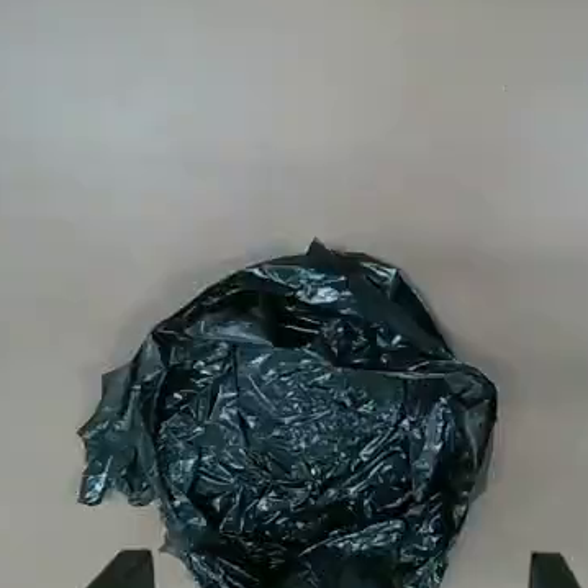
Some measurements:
What's the shiny black bag's width? Report lengths in cm.
34.0cm

